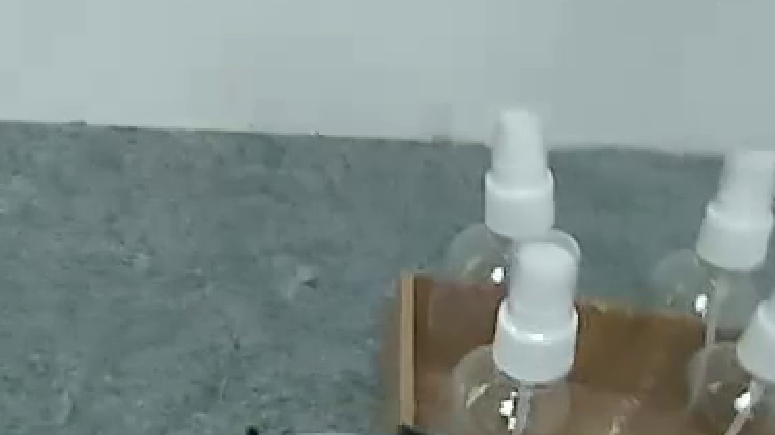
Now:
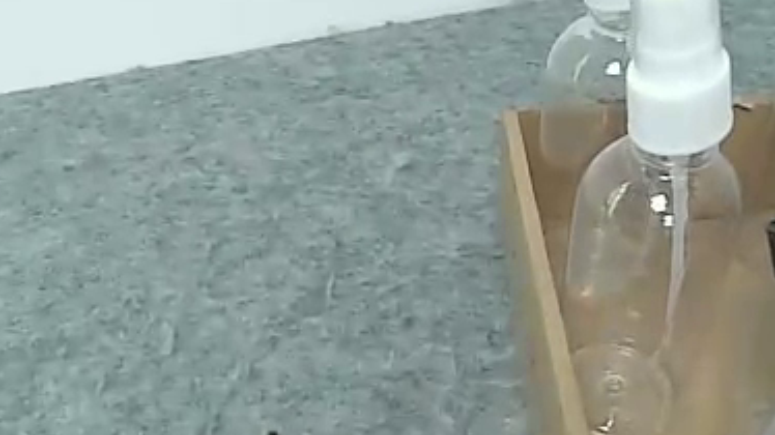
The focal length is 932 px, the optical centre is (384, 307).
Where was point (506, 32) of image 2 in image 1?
[420, 167]
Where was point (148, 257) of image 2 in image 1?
[58, 323]
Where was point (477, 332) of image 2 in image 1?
out of view
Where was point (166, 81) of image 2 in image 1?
[104, 145]
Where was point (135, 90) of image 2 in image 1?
[73, 145]
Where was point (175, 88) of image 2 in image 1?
[111, 153]
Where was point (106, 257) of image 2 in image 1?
[20, 315]
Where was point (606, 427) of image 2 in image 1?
out of view
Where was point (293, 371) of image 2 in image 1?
out of view
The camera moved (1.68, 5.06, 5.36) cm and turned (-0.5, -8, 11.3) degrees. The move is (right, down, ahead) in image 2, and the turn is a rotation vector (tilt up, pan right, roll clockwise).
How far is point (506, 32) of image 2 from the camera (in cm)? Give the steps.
Same point in image 1: (420, 167)
Lens distortion: small
With the camera's turn undone = (420, 167) rotated by (0.5, 8, -11.3) degrees = (522, 139)
Disparity in y = 139 − 32 = 107 px
Pixels from centre = 139 − 307 = -168 px
Depth = (focal length × move down − pixels from centre × move ahead) / disparity = (932 × 5.06 − (-168) × 5.36) / 107 = (4715.92 − (-900.48)) / 107 = 5616.4 / 107 = 52.5 cm
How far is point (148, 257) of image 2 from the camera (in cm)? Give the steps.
Same point in image 1: (58, 323)
Lens distortion: small
With the camera's turn undone = (58, 323) rotated by (0.5, 8, -11.3) degrees = (206, 363)
Disparity in y = 363 − 257 = 106 px
Pixels from centre = 363 − 307 = 56 px
Depth = (focal length × move down − pixels from centre × move ahead) / disparity = (932 × 5.06 − 56 × 5.36) / 106 = (4715.92 − 300.16) / 106 = 4415.76 / 106 = 41.7 cm
